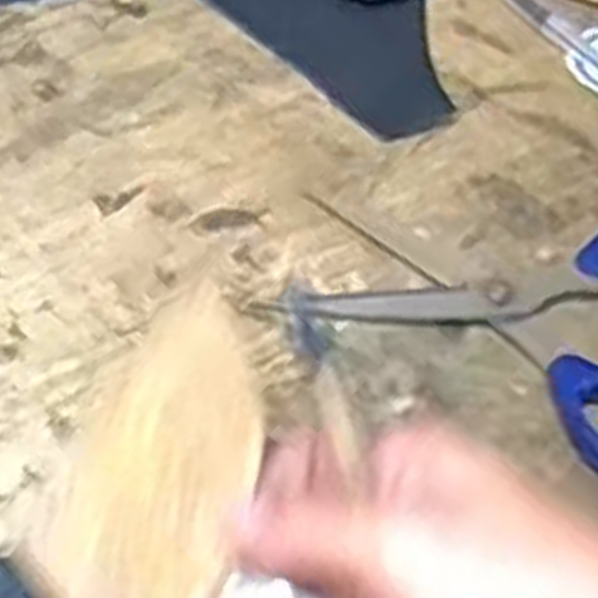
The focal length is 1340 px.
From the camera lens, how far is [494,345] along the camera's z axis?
459 mm

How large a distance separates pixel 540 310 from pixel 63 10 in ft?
0.769

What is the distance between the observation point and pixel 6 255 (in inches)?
18.58

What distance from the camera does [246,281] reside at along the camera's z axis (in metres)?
0.473

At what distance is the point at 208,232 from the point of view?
1.589 feet

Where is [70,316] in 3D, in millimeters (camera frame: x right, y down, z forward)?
(-78, 6, 457)

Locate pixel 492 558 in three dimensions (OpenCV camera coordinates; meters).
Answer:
(0.042, 0.056, 0.298)

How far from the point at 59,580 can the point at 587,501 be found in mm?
180

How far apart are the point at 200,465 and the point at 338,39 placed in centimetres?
25.0

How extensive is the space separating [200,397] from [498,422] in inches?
5.13

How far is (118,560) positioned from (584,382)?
0.179 meters

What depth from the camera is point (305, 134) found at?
0.520m

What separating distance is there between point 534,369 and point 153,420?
0.156 meters

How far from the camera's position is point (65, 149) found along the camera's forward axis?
0.504 m

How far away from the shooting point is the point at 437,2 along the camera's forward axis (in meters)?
0.567

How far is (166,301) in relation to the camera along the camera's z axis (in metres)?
0.464

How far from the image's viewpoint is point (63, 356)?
0.446m

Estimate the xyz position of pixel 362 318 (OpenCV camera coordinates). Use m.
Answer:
(0.021, 0.007, 0.465)
